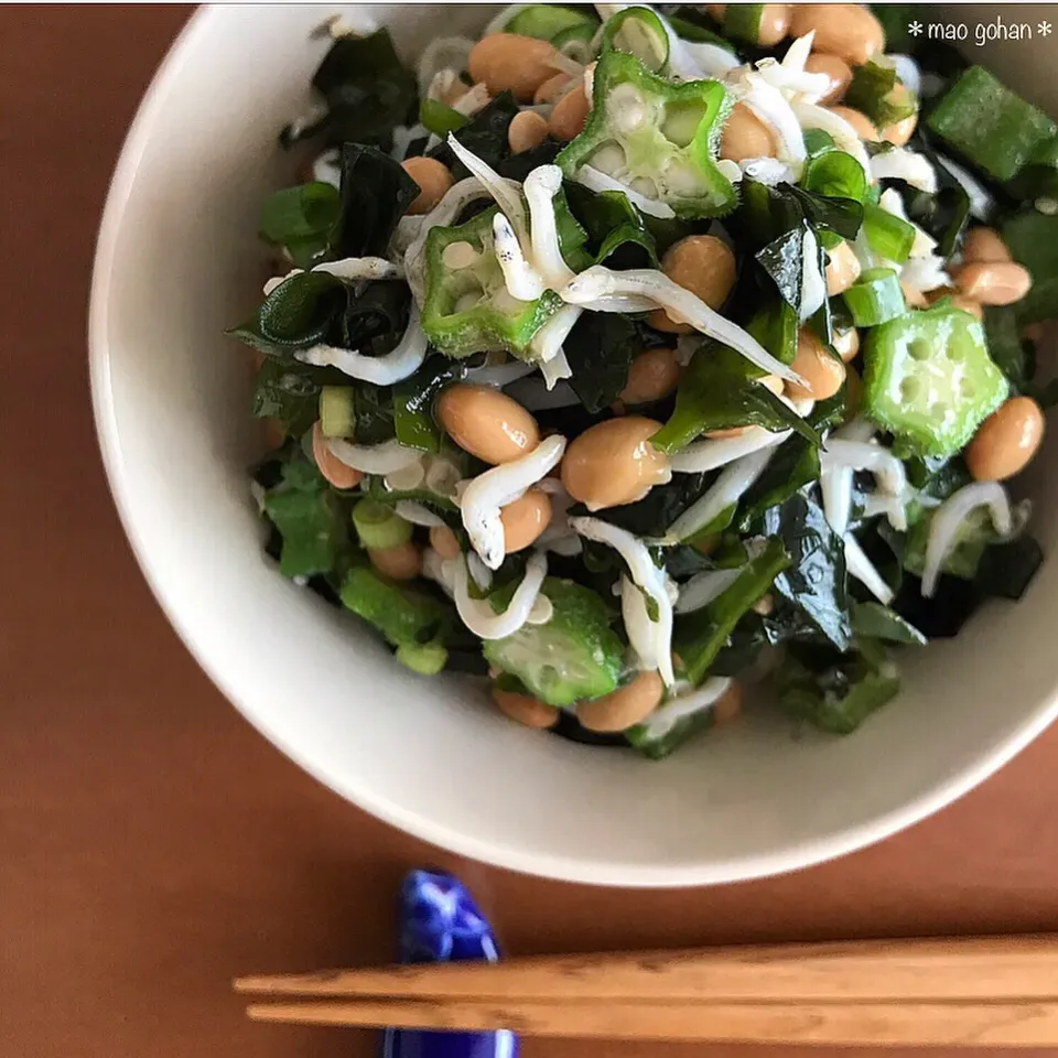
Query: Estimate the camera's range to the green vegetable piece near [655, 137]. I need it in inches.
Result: 6.6
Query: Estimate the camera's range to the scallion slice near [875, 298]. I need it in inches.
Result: 7.0
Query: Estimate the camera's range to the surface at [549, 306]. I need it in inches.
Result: 6.6
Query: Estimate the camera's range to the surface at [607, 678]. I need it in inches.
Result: 7.5
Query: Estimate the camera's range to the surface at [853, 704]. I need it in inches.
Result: 7.8
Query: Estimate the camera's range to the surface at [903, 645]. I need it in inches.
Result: 8.0
